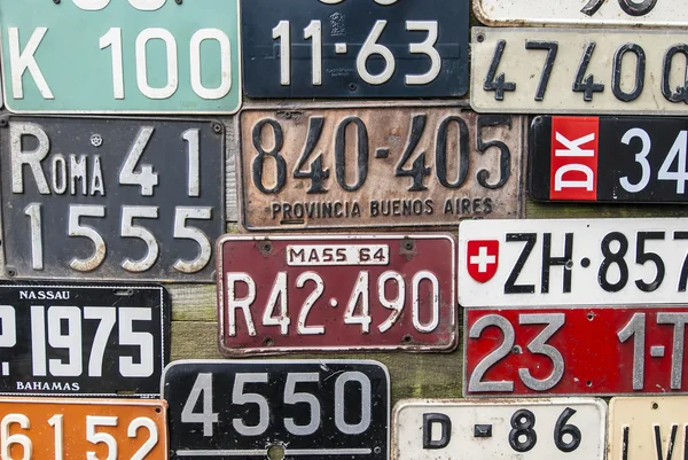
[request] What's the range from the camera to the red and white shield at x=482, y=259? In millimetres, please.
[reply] 970
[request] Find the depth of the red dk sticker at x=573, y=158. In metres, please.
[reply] 0.951
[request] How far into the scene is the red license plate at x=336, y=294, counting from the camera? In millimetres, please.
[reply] 969
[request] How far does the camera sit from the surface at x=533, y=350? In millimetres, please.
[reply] 981
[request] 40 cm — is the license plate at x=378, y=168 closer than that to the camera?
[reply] no
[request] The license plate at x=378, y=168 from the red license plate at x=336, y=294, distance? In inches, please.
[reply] 6.9
